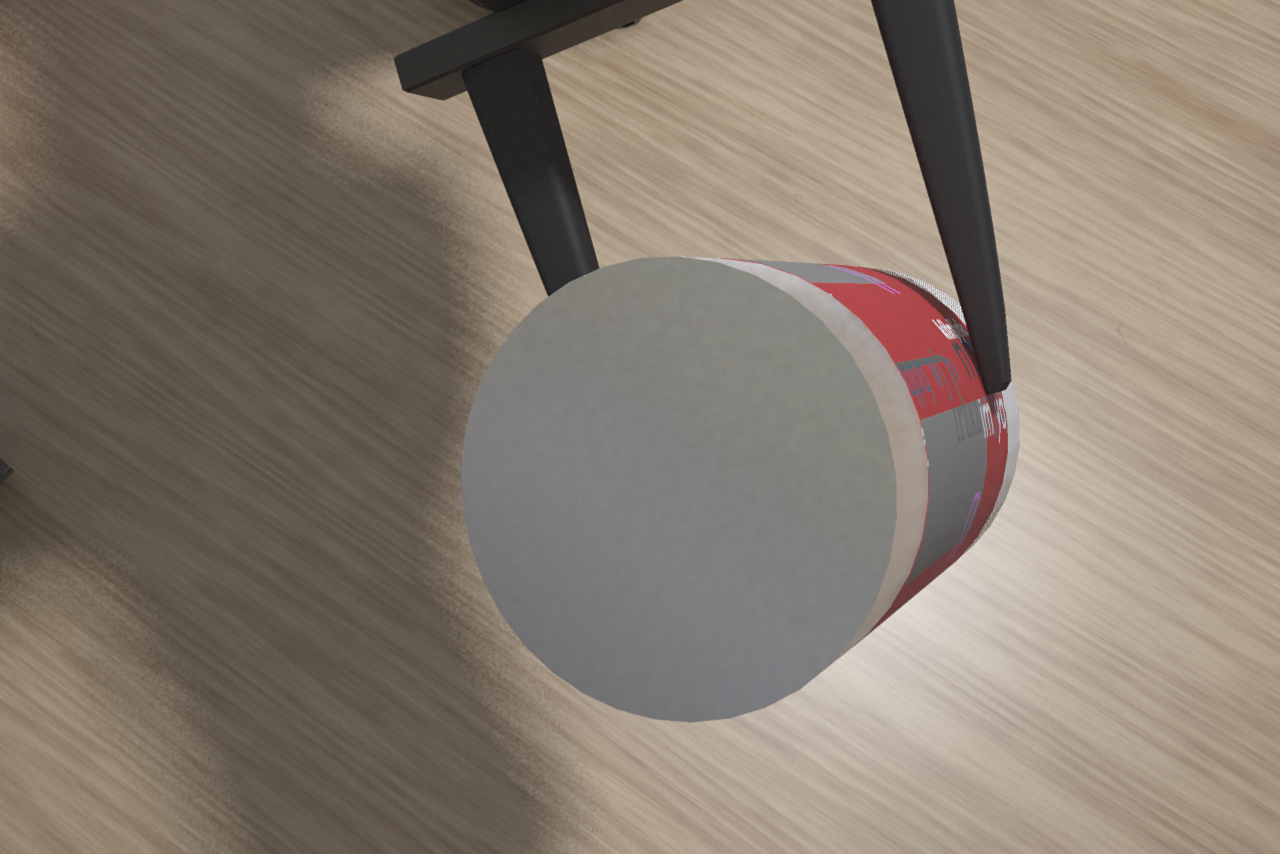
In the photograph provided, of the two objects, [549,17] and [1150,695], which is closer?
[549,17]

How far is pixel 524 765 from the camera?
43.1 centimetres

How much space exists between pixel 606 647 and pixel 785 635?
0.069 ft

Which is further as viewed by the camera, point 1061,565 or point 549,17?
point 1061,565

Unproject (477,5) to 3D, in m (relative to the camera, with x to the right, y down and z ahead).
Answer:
(-0.057, -0.147, 0.529)

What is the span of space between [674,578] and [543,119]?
89 millimetres

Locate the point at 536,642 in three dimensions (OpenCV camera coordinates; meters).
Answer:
(-0.012, 0.024, 0.172)

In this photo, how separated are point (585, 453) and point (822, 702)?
285 millimetres

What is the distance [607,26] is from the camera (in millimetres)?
227

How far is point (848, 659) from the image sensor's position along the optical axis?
0.441 meters

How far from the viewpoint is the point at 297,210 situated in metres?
0.503

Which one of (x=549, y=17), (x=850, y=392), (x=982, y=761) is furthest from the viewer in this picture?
(x=982, y=761)

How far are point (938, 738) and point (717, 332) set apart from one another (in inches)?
11.76

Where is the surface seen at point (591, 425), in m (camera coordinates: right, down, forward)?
(-0.005, 0.000, 0.167)

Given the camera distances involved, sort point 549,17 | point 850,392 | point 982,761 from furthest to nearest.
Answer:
point 982,761 → point 549,17 → point 850,392

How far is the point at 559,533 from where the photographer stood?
0.556ft

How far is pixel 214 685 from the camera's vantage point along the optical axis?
441 mm

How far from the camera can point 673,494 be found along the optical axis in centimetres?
16.4

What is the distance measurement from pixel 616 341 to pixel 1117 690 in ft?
1.039

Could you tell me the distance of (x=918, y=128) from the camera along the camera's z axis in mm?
204

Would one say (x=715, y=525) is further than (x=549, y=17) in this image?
No

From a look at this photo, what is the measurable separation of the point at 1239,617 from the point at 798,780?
0.456ft

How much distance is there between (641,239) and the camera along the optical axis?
49.6 centimetres
